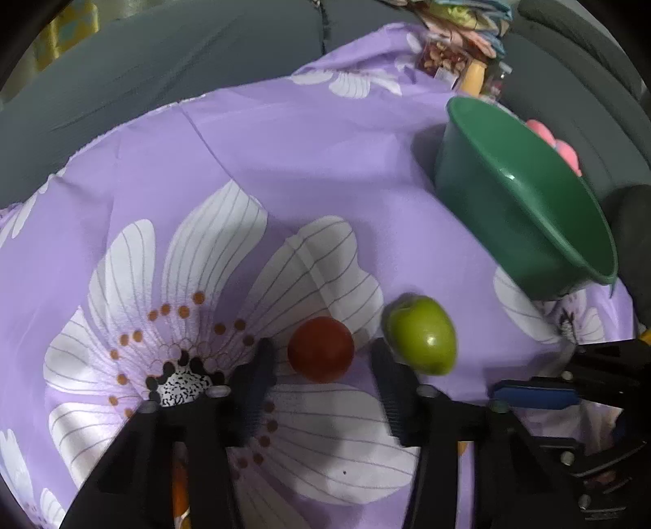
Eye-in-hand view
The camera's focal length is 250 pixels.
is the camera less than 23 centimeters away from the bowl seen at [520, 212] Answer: yes
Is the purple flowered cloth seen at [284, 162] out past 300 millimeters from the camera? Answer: no
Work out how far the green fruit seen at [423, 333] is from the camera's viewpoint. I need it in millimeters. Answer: ~109 millimeters
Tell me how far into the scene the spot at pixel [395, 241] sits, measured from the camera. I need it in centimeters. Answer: ~13.8 centimeters
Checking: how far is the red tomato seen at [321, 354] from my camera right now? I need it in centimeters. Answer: ~10.5 centimeters
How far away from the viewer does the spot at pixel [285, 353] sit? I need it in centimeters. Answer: ~12.4 centimeters
